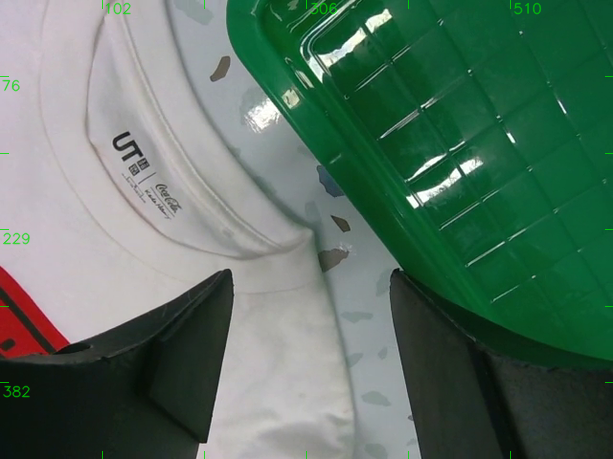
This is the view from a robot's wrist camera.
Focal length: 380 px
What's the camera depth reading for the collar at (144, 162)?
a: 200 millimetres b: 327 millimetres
a
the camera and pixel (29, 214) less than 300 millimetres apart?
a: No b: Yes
b
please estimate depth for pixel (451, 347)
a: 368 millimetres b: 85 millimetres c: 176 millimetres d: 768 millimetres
b
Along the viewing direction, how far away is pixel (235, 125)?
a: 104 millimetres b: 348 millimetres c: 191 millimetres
c
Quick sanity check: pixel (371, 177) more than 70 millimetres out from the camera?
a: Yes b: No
a
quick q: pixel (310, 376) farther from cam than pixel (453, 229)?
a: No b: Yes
b
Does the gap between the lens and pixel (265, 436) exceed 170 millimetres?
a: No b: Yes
b
